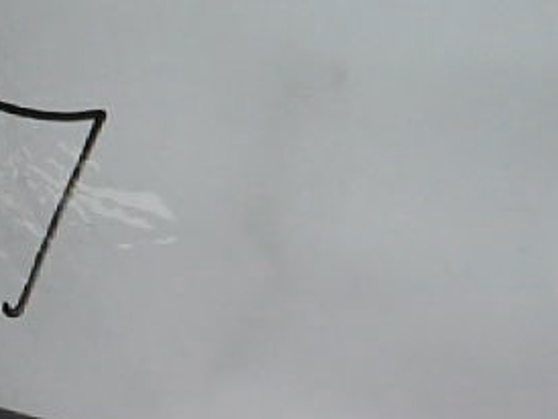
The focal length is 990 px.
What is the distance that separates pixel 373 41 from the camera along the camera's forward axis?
0.305 m

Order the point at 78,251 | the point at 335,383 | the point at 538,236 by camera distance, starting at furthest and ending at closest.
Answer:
the point at 78,251
the point at 335,383
the point at 538,236

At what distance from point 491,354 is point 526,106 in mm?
74

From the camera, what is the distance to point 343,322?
30.9 centimetres

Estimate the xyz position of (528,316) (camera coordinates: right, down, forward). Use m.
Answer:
(0.073, 0.031, 0.286)

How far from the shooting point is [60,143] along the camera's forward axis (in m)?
0.351

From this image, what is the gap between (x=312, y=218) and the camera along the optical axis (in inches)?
12.34

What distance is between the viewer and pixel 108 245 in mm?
343

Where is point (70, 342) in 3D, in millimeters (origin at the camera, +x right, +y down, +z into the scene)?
(-69, 45, 348)

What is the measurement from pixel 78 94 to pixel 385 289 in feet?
0.409

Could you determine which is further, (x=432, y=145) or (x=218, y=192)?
(x=218, y=192)

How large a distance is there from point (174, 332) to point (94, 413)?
0.133 ft

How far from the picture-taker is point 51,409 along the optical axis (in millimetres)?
350

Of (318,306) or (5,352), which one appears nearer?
(318,306)

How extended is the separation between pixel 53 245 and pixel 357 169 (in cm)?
11.1

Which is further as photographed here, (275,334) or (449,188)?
(275,334)

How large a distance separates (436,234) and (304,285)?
46 millimetres

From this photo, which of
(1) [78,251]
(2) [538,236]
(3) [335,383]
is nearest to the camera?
(2) [538,236]

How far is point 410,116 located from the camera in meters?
0.301

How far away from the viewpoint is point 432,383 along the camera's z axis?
297mm

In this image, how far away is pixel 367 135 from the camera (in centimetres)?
30.6

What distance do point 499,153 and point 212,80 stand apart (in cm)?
9.7

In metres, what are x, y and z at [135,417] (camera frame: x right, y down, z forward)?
(-0.047, 0.069, 0.337)
